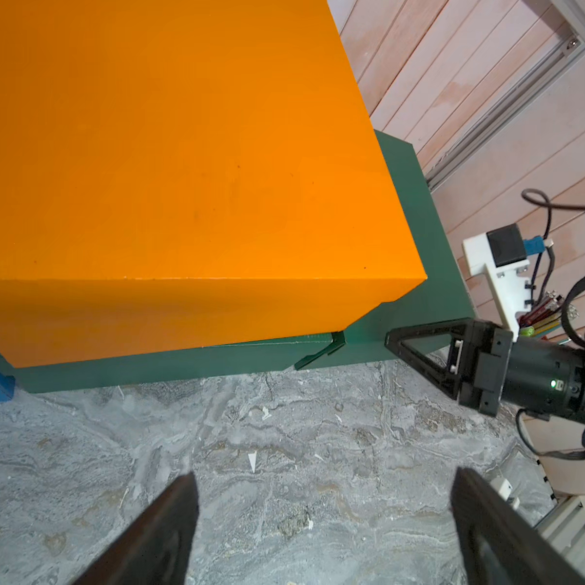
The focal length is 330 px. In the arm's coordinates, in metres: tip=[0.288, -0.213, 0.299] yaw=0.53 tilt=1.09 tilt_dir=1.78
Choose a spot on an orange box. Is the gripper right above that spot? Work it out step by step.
Orange box: at (170, 204)
Going straight down, the gripper lands at: (262, 490)
Error right in the image ≈ -0.061 m
Error up in the image ≈ 0.115 m
Image right, in the arm's axes = (cos(yaw), sin(yaw)) = (cos(0.53), sin(0.53)) = (0.863, 0.506)
Image up, in the arm's axes = (-sin(yaw), cos(yaw)) = (-0.506, 0.863)
Move = error right × image right + error up × image up = -0.061 × (0.863, 0.506) + 0.115 × (-0.506, 0.863) = (-0.111, 0.068) m
Target = tip + move = (0.288, -0.213) + (-0.111, 0.068) = (0.177, -0.145) m
Distance to move = √((-0.111)² + 0.068²) = 0.130 m
Lined up (within 0.02 m)? 0.130 ≥ 0.02, so no
